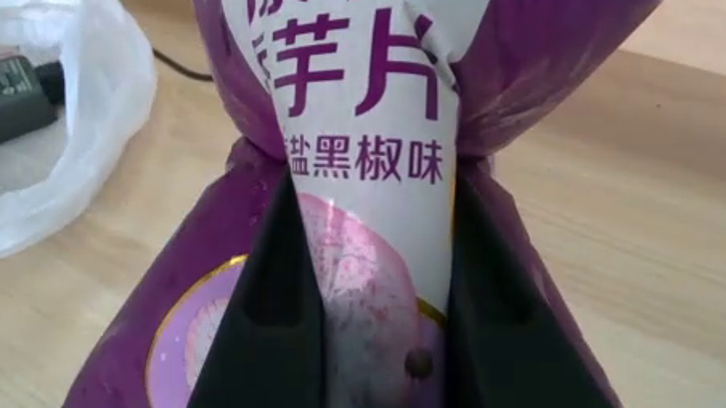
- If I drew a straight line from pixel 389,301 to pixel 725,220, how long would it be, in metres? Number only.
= 0.386
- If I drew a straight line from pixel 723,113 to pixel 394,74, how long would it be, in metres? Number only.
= 0.472
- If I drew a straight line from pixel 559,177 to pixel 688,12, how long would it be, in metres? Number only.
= 0.200
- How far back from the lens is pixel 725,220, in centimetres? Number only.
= 37.7
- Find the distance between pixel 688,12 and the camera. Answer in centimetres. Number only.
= 45.2
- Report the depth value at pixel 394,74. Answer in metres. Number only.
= 0.080
